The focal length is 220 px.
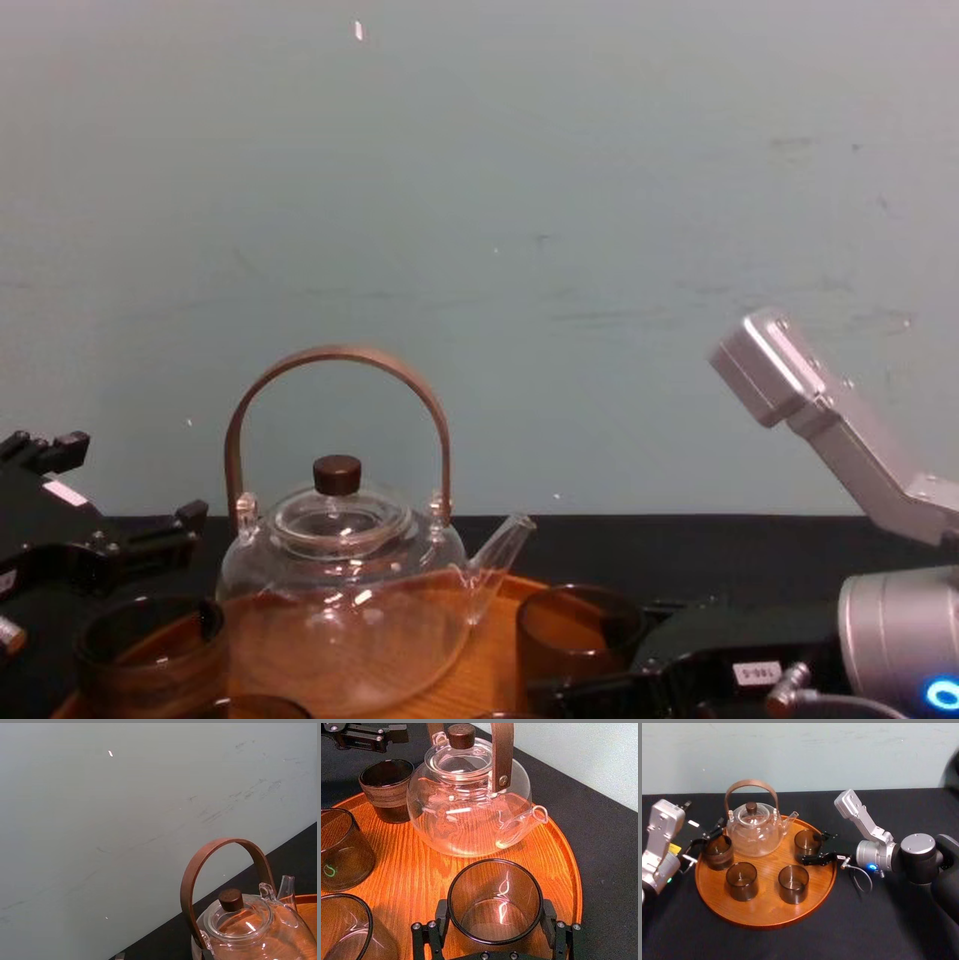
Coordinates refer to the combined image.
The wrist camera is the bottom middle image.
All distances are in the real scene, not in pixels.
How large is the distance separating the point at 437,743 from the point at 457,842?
0.364 feet

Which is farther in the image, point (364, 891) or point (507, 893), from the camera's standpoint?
point (364, 891)

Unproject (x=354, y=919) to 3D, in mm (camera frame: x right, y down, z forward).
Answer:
(-105, 65, 189)

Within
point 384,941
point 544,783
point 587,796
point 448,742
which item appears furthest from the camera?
point 544,783

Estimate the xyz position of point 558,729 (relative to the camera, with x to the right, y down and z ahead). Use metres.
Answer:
(0.129, -0.183, 0.357)

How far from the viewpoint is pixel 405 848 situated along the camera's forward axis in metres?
0.271

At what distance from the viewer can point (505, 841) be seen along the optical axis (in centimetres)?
22.3

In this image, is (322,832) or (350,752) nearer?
(322,832)

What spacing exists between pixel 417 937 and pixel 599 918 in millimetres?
162

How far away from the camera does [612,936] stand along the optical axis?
0.626 feet

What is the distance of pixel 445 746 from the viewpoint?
229mm

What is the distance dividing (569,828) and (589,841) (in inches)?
1.22

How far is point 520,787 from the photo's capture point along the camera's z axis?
22.4cm

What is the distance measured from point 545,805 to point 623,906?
167 mm

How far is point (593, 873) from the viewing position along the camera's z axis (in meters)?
0.236

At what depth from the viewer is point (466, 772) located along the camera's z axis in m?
0.209

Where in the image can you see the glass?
[493,898]

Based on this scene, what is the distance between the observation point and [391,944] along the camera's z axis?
174mm
